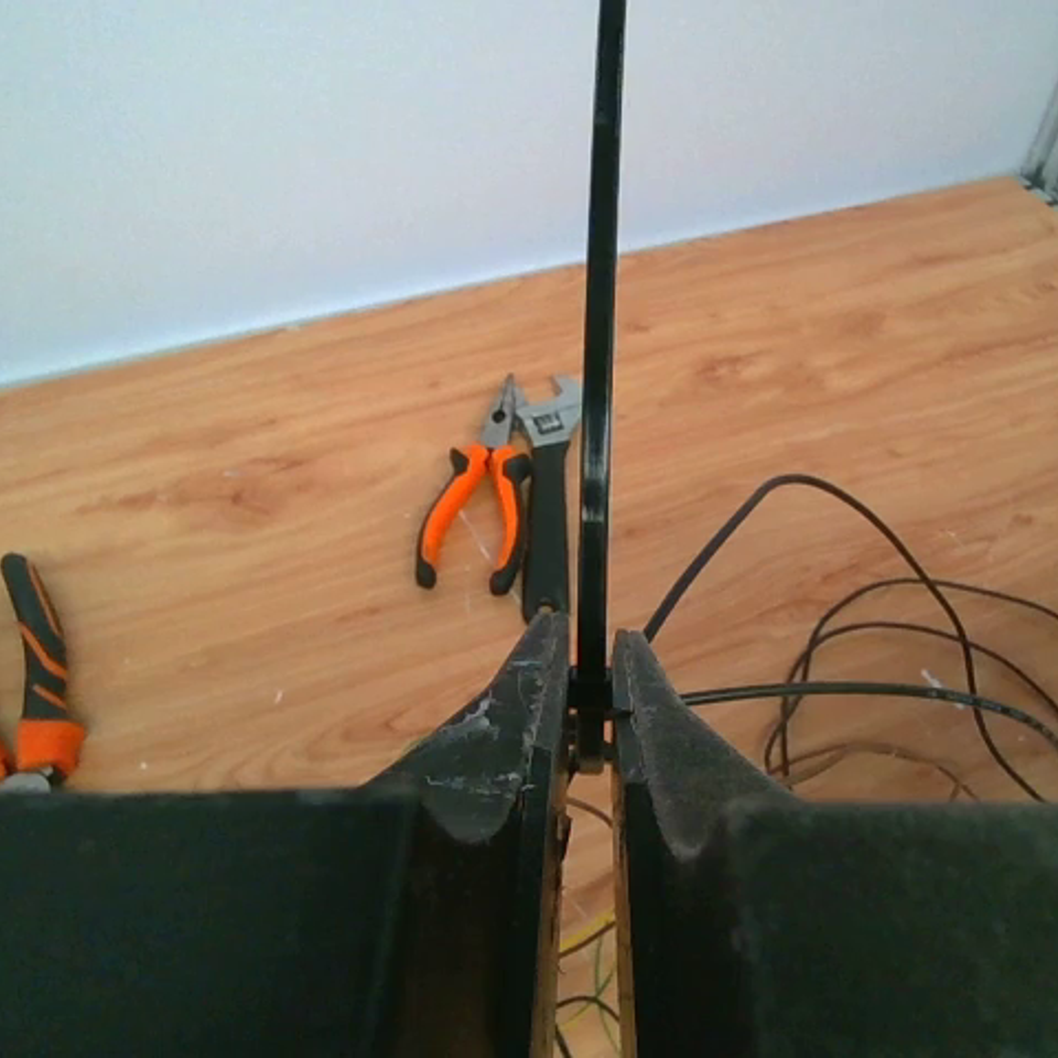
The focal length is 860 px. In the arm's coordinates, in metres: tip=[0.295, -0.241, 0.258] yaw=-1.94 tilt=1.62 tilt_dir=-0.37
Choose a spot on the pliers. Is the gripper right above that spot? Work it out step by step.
Pliers: pixel (497, 457)
Where the gripper would land: (592, 1013)
Offset right in the image ≈ -0.061 m
Offset up in the image ≈ 0.278 m
Image right, in the arm's axes = (cos(yaw), sin(yaw)) = (cos(-1.94), sin(-1.94)) = (-0.361, -0.933)
Image up, in the arm's axes = (-sin(yaw), cos(yaw)) = (0.933, -0.361)
Move = offset right × image right + offset up × image up = -0.061 × (-0.361, -0.933) + 0.278 × (0.933, -0.361) = (0.281, -0.043) m
Goal = tip + move = (0.295, -0.241) + (0.281, -0.043) = (0.576, -0.284) m
Distance to move = √(0.281² + (-0.043)²) = 0.284 m
Lined up (within 0.02 m)? 0.284 ≥ 0.02, so no
